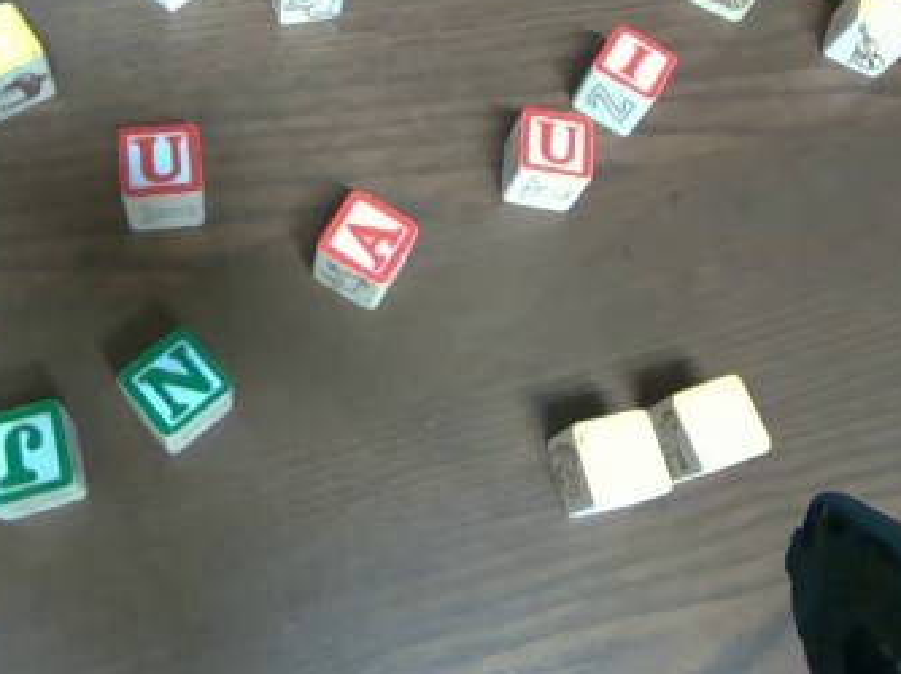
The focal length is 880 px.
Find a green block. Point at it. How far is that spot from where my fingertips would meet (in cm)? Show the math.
Where the fingertips would meet: at (351, 545), depth ≈ 9.5 cm
Green block: at (176, 386), depth ≈ 30.0 cm
Ahead = object depth − fingertip depth = 30.0 − 9.5 = 20.5 cm
Right of the fingertips ≈ -6.2 cm
Down from the fingertips ≈ 1.8 cm
Distance = √(ahead² + right² + down²) = √(20.5² + (-6.2)² + 1.8²) = 21.5 cm
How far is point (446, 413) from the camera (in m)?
0.34
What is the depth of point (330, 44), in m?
0.40
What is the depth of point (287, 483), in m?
0.32
